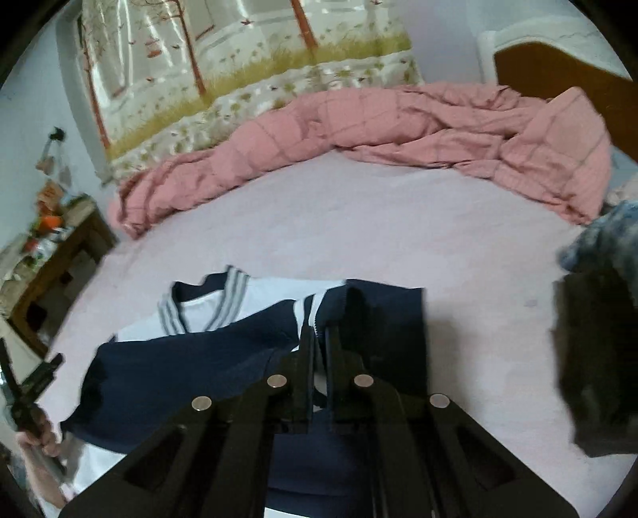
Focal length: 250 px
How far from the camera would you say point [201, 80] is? approximately 0.758 m
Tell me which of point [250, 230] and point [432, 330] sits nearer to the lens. point [432, 330]
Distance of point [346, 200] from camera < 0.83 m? yes
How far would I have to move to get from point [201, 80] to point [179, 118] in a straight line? approximately 0.201 m
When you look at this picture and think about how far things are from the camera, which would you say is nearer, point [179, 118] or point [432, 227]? point [432, 227]
